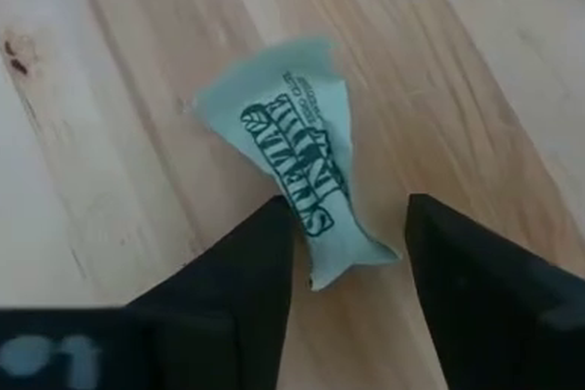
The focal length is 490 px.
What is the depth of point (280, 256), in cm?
8.2
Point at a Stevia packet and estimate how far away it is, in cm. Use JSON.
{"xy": [298, 157], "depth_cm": 10.1}
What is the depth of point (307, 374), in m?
0.107
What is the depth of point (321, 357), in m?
0.107
